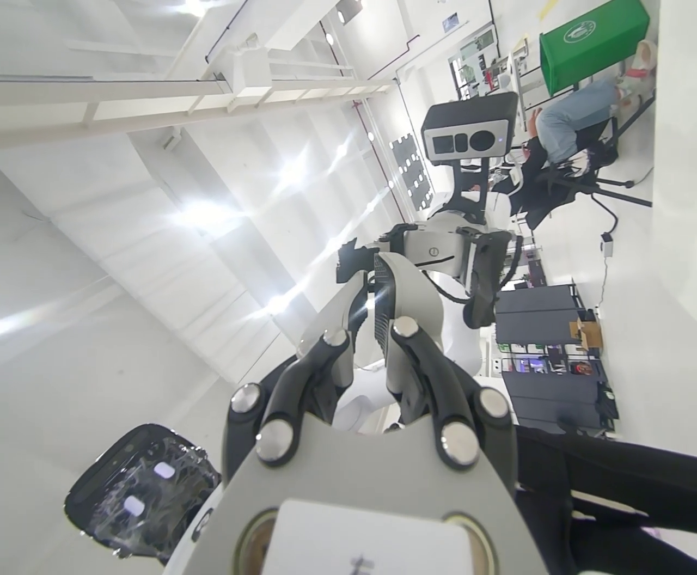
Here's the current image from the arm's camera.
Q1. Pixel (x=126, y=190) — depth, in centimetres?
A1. 312.7 centimetres

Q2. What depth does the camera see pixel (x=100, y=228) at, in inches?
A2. 115.9 inches

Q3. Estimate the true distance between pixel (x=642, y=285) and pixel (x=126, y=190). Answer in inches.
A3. 224.7 inches

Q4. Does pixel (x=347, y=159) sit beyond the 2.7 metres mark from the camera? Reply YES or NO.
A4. YES

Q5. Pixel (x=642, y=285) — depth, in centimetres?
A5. 209.5 centimetres

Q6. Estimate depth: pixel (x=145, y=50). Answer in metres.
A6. 3.152 metres

